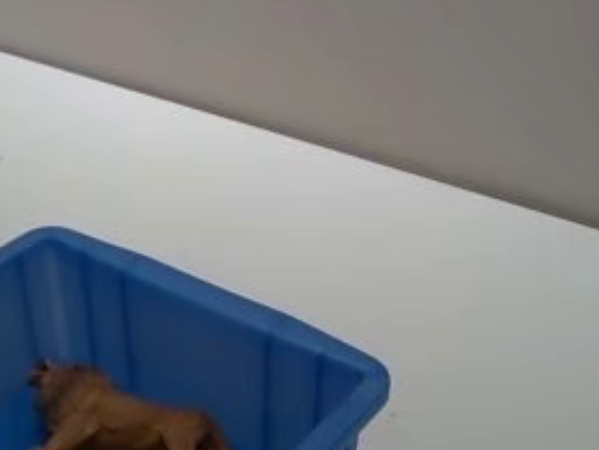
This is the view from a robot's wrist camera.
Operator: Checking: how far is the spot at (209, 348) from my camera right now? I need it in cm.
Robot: It's about 36.6 cm away.
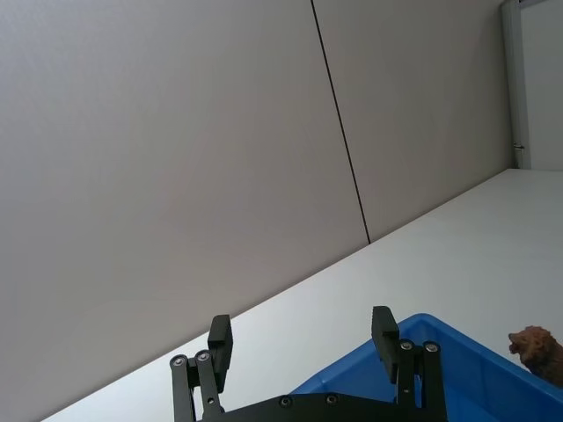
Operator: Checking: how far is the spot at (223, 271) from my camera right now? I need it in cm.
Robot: It's about 54.3 cm away.
